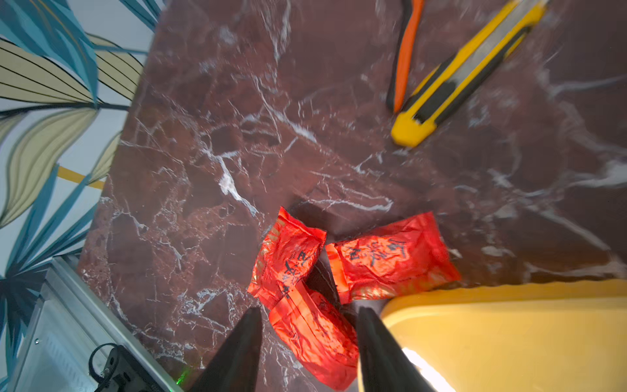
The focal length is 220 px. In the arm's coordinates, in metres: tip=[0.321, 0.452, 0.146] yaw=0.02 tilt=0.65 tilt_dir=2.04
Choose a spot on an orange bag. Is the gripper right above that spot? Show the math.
Orange bag: at (308, 323)
Spot straight below the gripper: (348, 266)
Gap right in the picture ≈ -0.036 m
Gap up in the picture ≈ -0.047 m
Picture right, in the arm's axes = (cos(yaw), sin(yaw)) = (cos(0.02), sin(0.02)) = (1.000, 0.020)
Picture up, in the arm's axes = (-sin(yaw), cos(yaw)) = (-0.020, 1.000)
Move = gap right · picture right + gap up · picture up = -0.036 · (1.000, 0.020) + (-0.047) · (-0.020, 1.000) = (-0.035, -0.048) m
Goal = tip + move = (0.321, 0.452) + (-0.035, -0.048) = (0.286, 0.404) m
Distance to move = √((-0.035)² + (-0.048)²) = 0.059 m
Lined up (within 0.02 m)? 0.059 ≥ 0.02, so no
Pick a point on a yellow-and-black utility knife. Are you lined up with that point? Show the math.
Yellow-and-black utility knife: at (449, 85)
Spot straight below the gripper: (348, 266)
Gap right in the picture ≈ 0.087 m
Gap up in the picture ≈ 0.144 m
Picture right, in the arm's axes = (cos(yaw), sin(yaw)) = (cos(0.02), sin(0.02)) = (1.000, 0.020)
Picture up, in the arm's axes = (-sin(yaw), cos(yaw)) = (-0.020, 1.000)
Move = gap right · picture right + gap up · picture up = 0.087 · (1.000, 0.020) + 0.144 · (-0.020, 1.000) = (0.084, 0.146) m
Goal = tip + move = (0.321, 0.452) + (0.084, 0.146) = (0.405, 0.598) m
Distance to move = √(0.084² + 0.146²) = 0.168 m
Lined up (within 0.02 m)? 0.168 ≥ 0.02, so no
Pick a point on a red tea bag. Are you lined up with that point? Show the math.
Red tea bag: at (395, 262)
Spot straight below the gripper: (348, 266)
Gap right in the picture ≈ 0.040 m
Gap up in the picture ≈ 0.008 m
Picture right, in the arm's axes = (cos(yaw), sin(yaw)) = (cos(0.02), sin(0.02)) = (1.000, 0.020)
Picture up, in the arm's axes = (-sin(yaw), cos(yaw)) = (-0.020, 1.000)
Move = gap right · picture right + gap up · picture up = 0.040 · (1.000, 0.020) + 0.008 · (-0.020, 1.000) = (0.040, 0.009) m
Goal = tip + move = (0.321, 0.452) + (0.040, 0.009) = (0.361, 0.461) m
Distance to move = √(0.040² + 0.009²) = 0.041 m
Lined up (within 0.02 m)? 0.041 ≥ 0.02, so no
